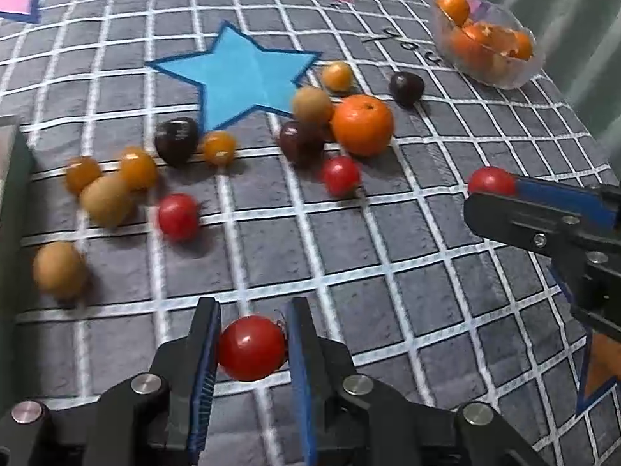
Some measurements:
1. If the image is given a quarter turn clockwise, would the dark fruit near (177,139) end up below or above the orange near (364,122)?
above
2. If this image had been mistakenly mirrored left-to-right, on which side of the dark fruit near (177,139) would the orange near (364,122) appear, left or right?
left
